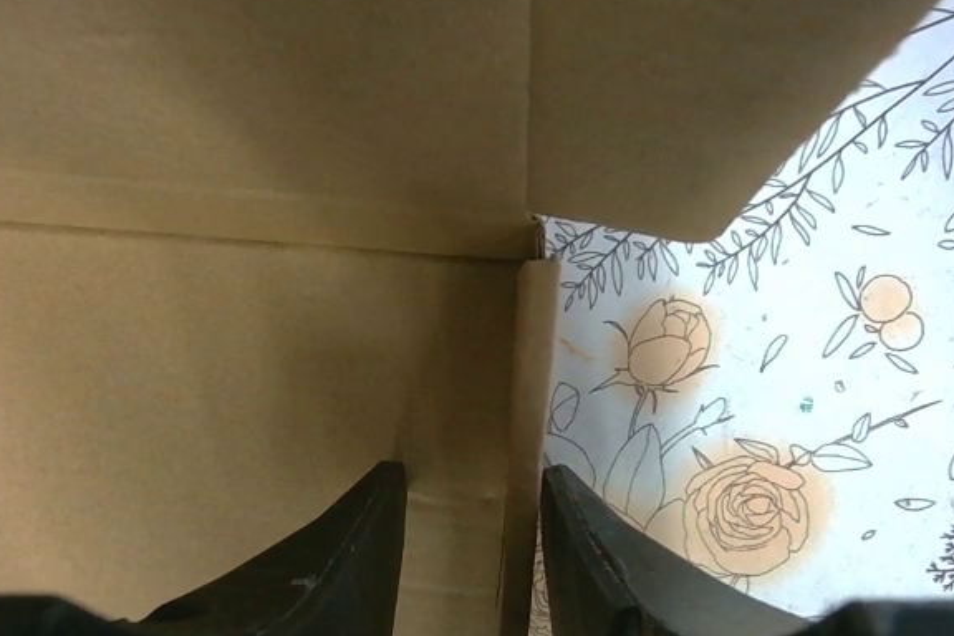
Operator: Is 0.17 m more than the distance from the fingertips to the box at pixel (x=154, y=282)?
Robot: yes
